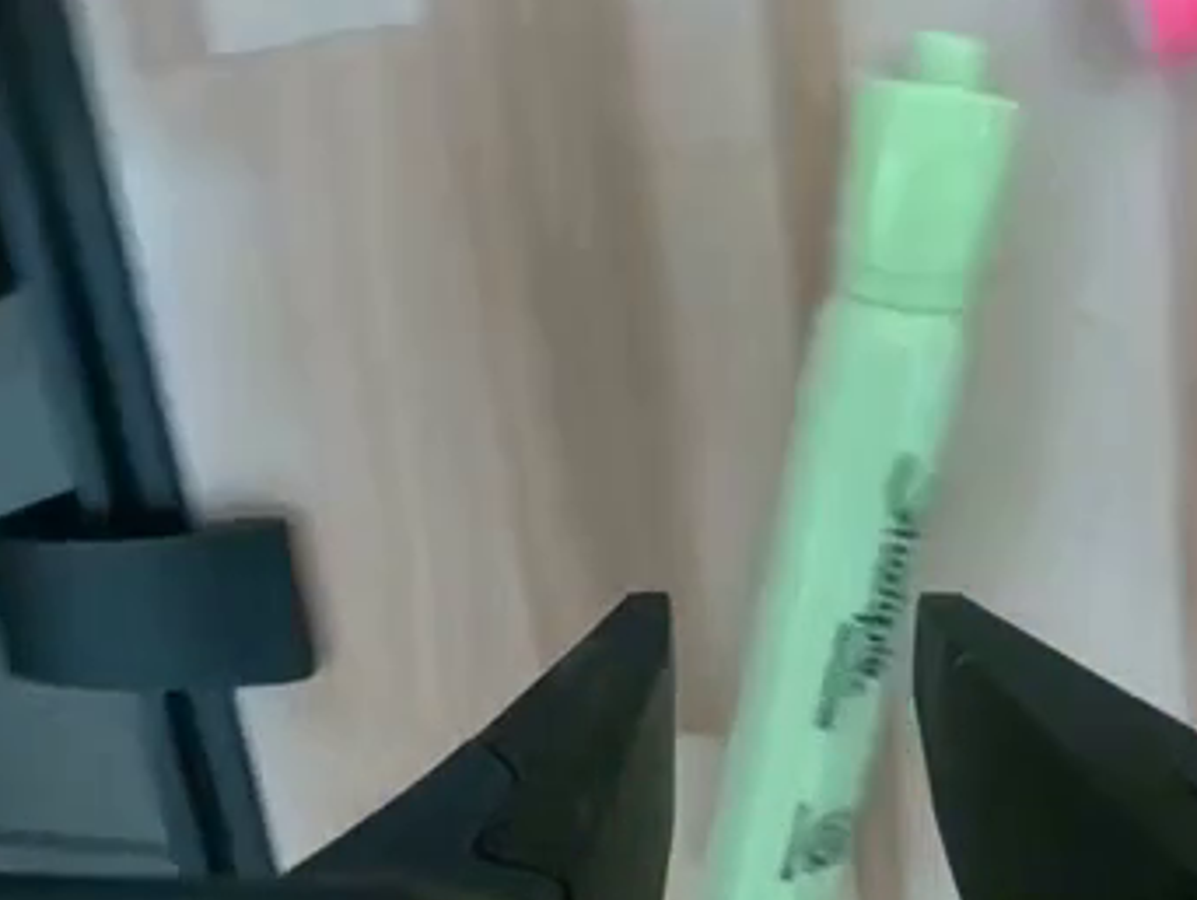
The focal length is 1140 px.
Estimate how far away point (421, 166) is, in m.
0.148
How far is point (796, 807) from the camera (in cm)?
13.9
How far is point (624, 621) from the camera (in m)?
0.098
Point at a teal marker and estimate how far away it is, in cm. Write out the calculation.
Location: (887, 348)
Edge pixels: (780, 502), (921, 530)
Size in pixels = √((921 - 780)² + (530 - 502)²) = 144 px
True size ≈ 1.6 cm
Depth = focal length × true size / size in pixels = 1140 × 1.6 / 144 = 12.7 cm
